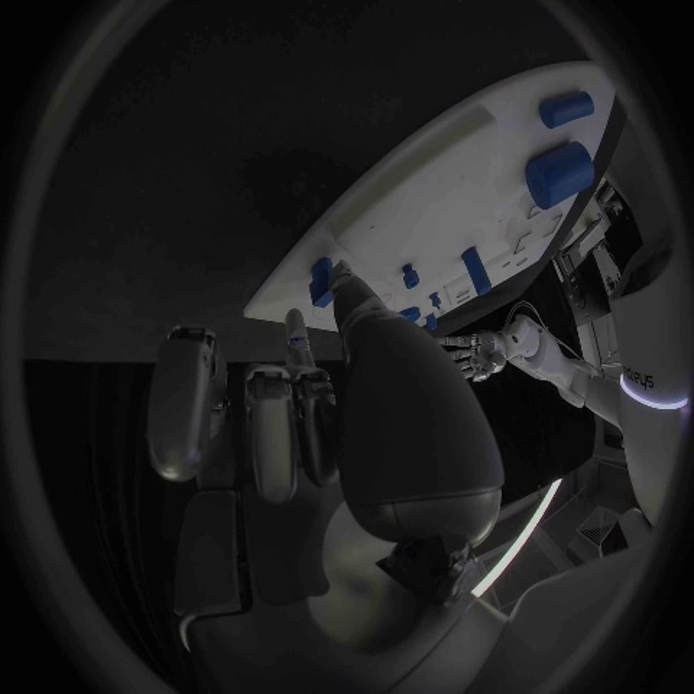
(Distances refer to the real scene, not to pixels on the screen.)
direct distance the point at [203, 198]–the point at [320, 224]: 7.2 cm
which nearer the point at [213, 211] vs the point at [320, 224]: the point at [213, 211]
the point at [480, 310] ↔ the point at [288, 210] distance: 64.7 cm
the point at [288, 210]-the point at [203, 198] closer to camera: the point at [203, 198]
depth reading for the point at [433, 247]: 14.4 cm
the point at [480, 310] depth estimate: 53.5 cm
